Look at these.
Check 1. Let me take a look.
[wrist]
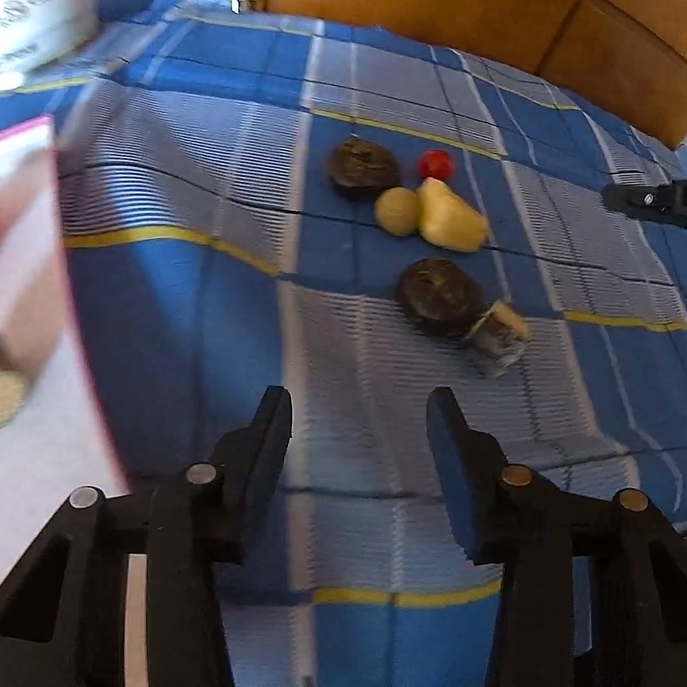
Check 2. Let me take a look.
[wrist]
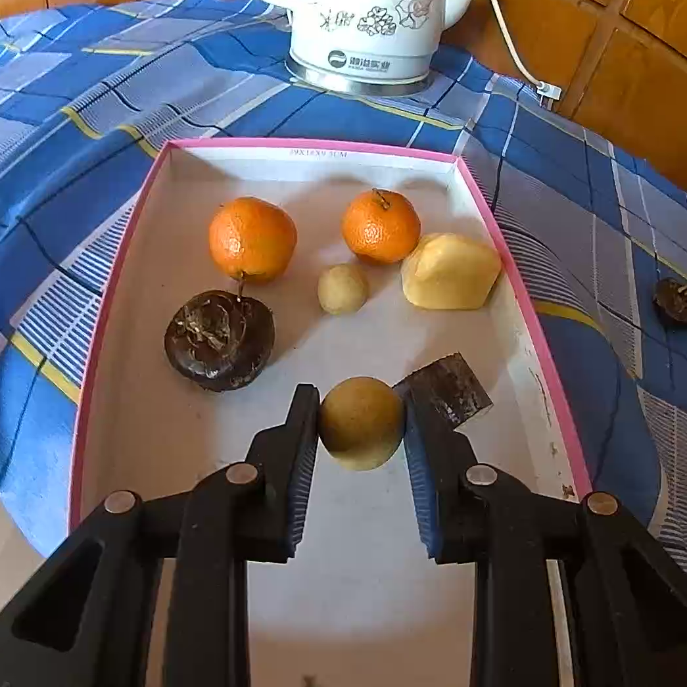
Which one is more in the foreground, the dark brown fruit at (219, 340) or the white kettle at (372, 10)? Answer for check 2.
dark brown fruit
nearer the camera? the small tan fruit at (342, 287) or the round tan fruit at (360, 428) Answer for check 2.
round tan fruit
